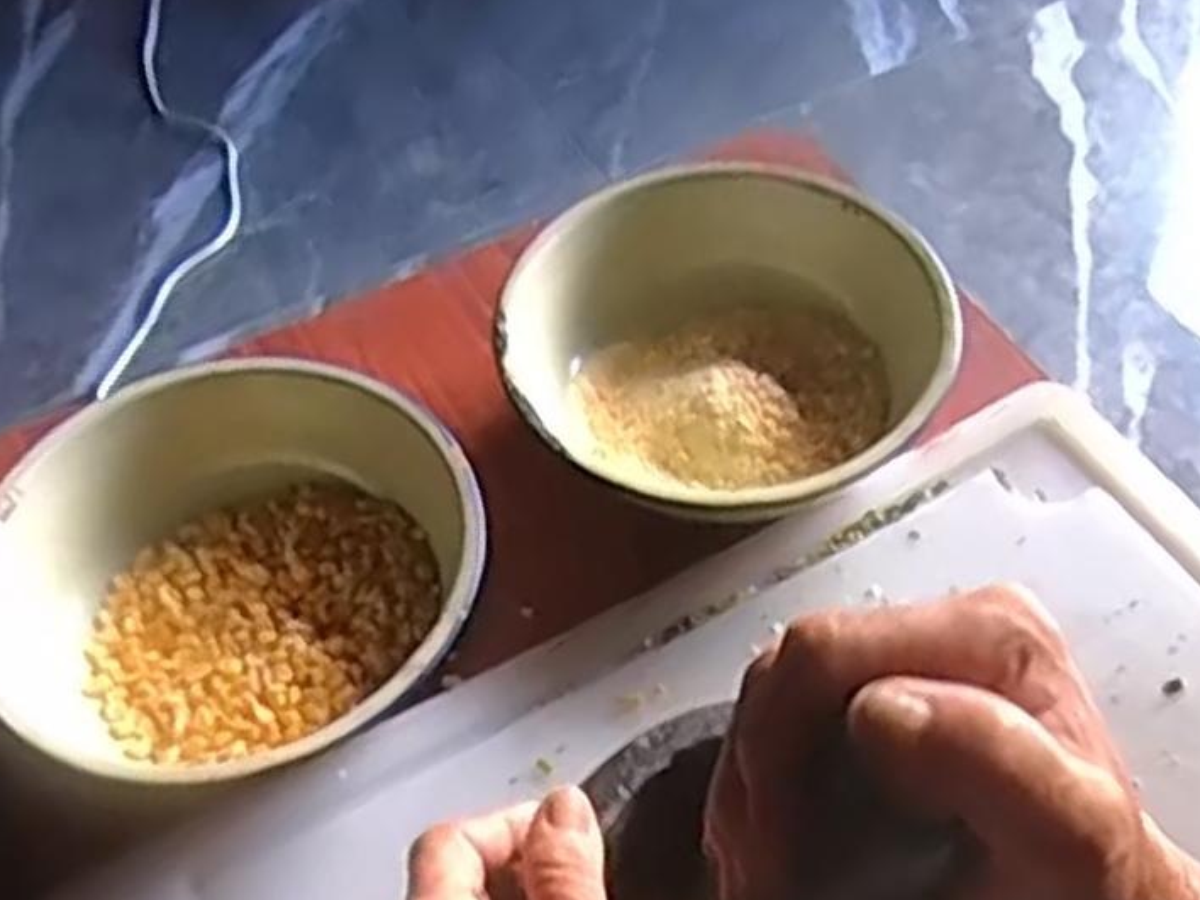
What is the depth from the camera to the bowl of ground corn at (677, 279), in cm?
58.6
